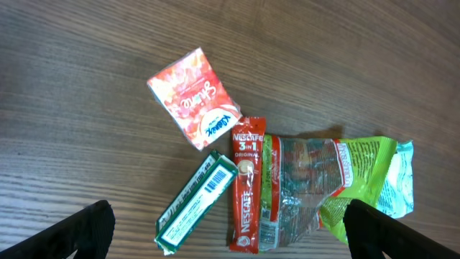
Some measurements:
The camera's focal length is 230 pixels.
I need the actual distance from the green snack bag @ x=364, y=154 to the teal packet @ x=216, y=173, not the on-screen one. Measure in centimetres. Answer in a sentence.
I get 16.9 cm.

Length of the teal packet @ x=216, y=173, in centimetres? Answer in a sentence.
My estimate is 9.9 cm.

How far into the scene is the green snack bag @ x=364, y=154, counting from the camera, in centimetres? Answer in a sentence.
It's roughly 25.8 cm from the lens.

